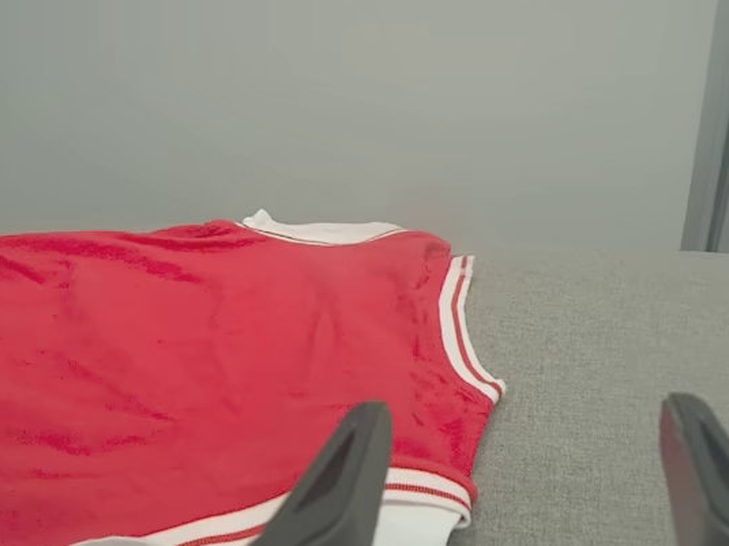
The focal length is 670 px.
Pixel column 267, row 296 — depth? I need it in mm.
Maybe 409 mm.
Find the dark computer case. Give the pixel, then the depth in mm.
I don't see any dark computer case in this image.
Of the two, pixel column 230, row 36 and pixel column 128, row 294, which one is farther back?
Looks like pixel column 230, row 36.
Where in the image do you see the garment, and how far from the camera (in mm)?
column 55, row 387, 343 mm
